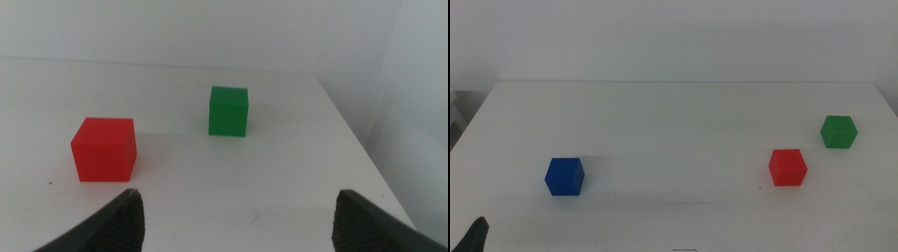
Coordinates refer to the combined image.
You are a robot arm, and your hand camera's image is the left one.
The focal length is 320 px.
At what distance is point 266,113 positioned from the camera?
19.96 inches

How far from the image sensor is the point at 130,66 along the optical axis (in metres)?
0.597

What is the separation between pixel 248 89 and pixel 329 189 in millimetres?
263

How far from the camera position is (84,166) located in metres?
0.331

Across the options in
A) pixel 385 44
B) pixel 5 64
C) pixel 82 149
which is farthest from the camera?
pixel 385 44

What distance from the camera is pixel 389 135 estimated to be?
610 mm

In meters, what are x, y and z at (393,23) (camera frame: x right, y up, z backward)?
(0.322, 0.195, -0.606)

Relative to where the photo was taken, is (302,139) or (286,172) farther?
(302,139)

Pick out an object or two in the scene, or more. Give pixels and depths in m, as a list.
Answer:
- green cube (229, 110): 0.416 m
- red cube (103, 148): 0.320 m

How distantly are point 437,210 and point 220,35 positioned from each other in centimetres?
46.0

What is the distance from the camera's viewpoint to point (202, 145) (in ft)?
1.367

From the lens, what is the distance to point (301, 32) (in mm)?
612

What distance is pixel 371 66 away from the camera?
650 millimetres

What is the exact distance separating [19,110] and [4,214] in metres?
0.194

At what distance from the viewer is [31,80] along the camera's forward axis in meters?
0.511

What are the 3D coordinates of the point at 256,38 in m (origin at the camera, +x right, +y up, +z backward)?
(0.062, 0.168, -0.613)

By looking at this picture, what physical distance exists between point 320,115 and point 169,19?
0.320 metres
